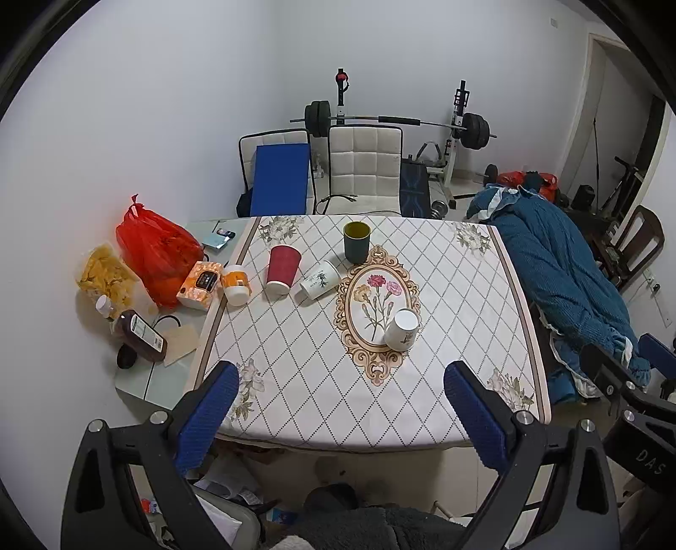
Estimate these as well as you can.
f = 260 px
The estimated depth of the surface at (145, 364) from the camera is 554 millimeters.
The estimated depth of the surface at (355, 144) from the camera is 1241 millimeters.
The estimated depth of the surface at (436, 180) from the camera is 2273 millimeters.
